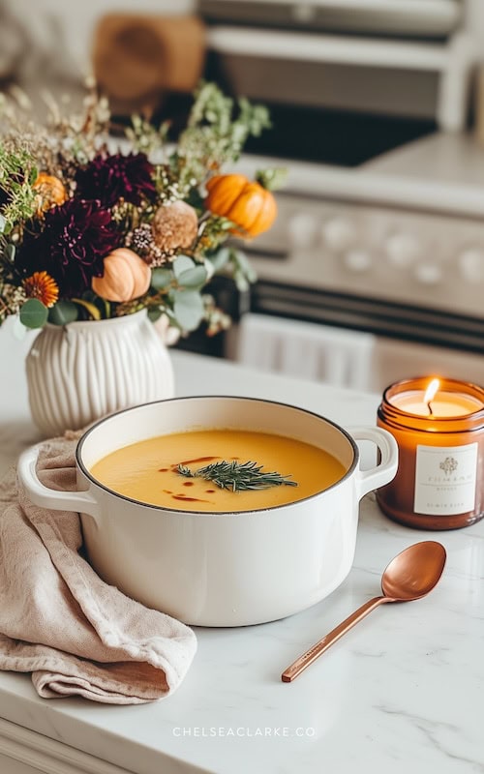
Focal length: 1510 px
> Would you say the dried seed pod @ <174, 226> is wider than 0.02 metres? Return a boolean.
True
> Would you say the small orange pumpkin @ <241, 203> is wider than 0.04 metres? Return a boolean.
True
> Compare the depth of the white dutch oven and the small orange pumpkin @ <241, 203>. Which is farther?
The small orange pumpkin.
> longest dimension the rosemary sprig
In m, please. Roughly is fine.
0.1 metres.
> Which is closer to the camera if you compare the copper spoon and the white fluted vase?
The copper spoon.
